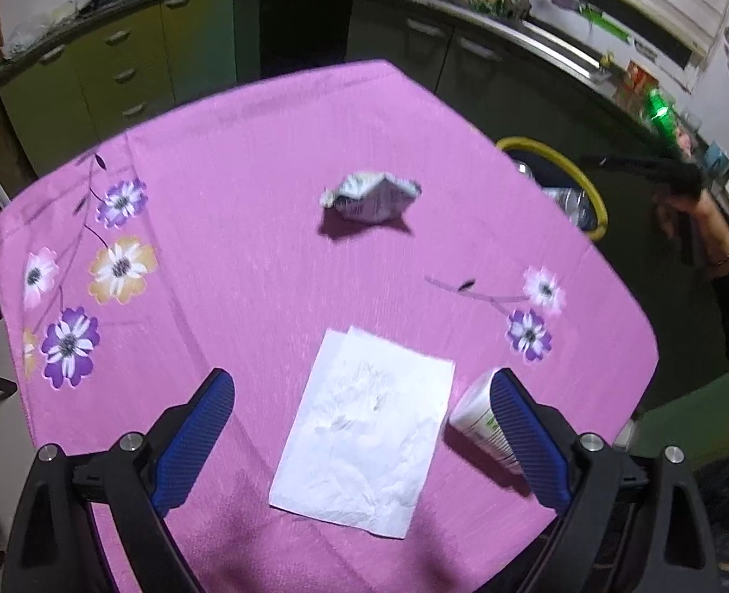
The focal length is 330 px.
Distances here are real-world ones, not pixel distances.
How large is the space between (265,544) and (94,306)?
0.228m

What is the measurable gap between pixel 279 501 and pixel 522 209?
36.4 cm

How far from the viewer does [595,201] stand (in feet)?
1.571

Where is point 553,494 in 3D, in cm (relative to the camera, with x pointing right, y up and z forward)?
(4.7, -5.0, 6.3)

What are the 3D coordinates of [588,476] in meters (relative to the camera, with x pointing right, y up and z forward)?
(0.054, -0.044, 0.058)

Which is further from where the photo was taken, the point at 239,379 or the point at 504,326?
the point at 504,326

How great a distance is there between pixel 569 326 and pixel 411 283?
16.0cm

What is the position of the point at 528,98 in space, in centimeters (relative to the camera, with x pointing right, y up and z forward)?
(42.5, 50.3, 67.3)

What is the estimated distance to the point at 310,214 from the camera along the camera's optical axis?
291 millimetres

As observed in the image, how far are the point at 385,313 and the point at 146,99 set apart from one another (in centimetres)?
181.8

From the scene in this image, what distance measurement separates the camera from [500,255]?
0.300 meters

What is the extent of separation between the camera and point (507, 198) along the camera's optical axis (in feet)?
1.131

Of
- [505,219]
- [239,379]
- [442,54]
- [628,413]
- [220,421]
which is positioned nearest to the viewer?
[220,421]

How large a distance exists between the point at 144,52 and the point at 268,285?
1.694m

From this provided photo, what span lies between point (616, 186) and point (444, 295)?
0.733 m

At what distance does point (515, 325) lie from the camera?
10.38 inches

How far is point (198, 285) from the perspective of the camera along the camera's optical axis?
0.241 meters

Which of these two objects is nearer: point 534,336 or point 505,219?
point 534,336

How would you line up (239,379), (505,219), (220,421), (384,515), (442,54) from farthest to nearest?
(442,54) > (505,219) > (239,379) > (384,515) > (220,421)

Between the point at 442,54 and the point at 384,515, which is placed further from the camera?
the point at 442,54

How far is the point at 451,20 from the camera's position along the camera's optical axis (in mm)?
652

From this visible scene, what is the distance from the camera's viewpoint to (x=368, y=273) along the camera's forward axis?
0.881ft

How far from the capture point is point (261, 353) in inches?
8.80
